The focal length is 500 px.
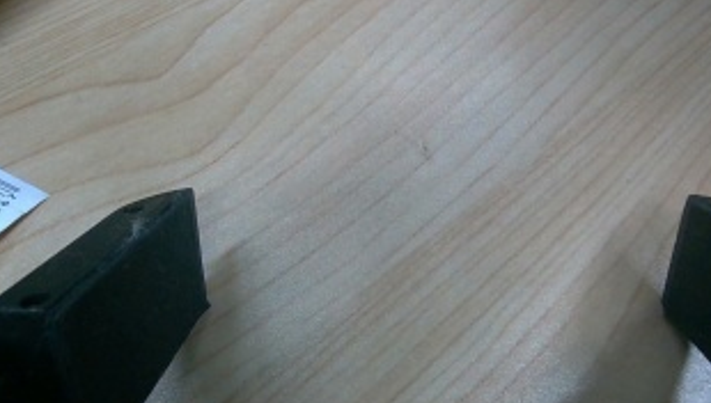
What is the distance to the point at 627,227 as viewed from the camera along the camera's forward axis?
10.0 centimetres

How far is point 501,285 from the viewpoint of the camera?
0.318ft

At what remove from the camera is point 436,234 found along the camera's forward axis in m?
0.10

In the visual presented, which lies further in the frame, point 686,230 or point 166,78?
point 166,78

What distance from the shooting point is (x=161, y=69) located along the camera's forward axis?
0.12 meters

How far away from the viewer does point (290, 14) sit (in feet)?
0.43

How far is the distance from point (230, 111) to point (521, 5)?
79mm

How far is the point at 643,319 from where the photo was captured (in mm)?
93

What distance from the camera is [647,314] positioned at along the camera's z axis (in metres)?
0.09

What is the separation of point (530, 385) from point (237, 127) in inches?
3.24

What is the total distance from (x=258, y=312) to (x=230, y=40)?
0.229ft

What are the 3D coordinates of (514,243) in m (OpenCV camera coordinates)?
(0.033, 0.009, 0.100)

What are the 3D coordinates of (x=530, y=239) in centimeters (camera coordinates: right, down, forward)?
(3.6, 0.8, 10.1)

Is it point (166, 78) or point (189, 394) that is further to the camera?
point (166, 78)

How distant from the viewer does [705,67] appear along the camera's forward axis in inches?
4.59

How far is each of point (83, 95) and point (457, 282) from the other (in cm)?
9.7

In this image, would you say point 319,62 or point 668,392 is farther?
point 319,62

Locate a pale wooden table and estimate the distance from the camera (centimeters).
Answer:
(441, 95), 11.7 centimeters
